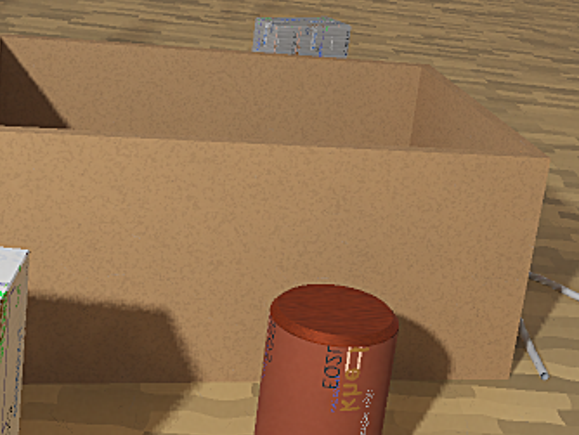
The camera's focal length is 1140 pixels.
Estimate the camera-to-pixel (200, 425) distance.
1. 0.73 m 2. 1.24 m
1
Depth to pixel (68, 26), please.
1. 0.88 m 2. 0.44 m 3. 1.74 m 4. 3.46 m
3
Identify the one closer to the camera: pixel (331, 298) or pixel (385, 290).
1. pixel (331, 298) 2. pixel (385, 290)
1
